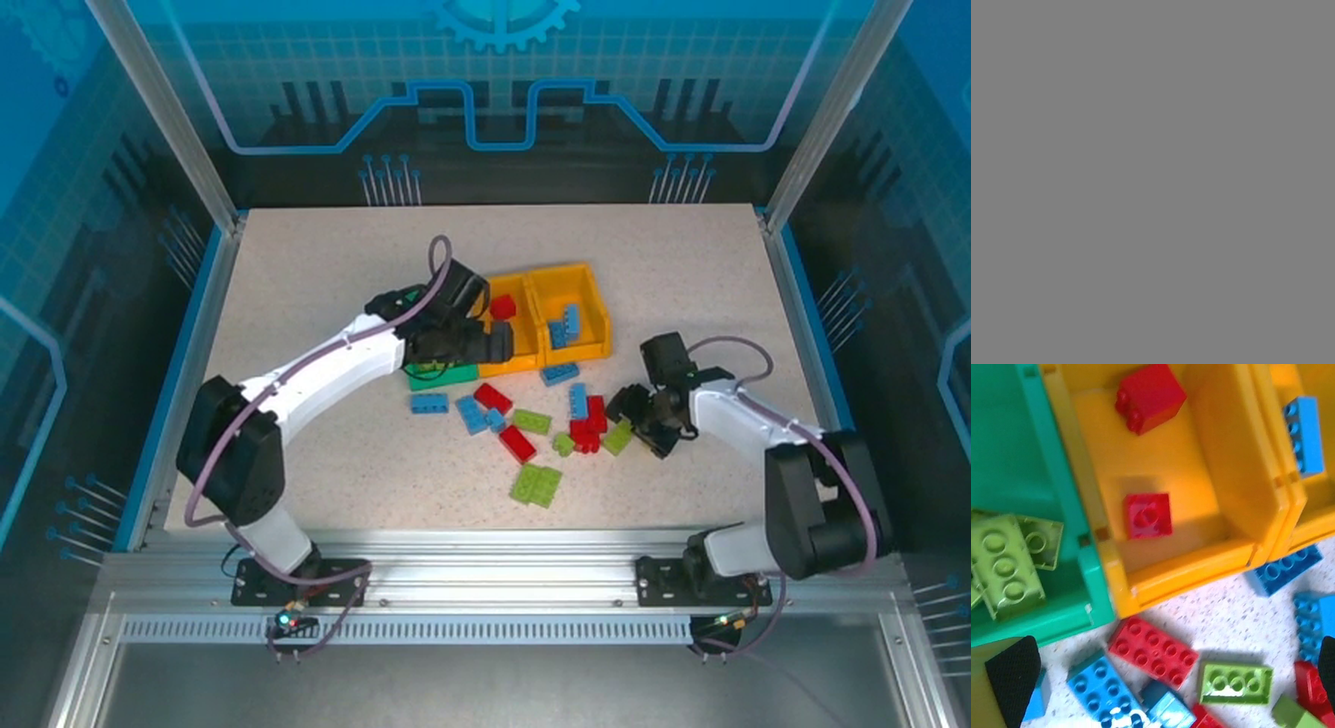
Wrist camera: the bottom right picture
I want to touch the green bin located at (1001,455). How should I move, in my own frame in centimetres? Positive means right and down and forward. (-12.8, -3.5, 14.7)
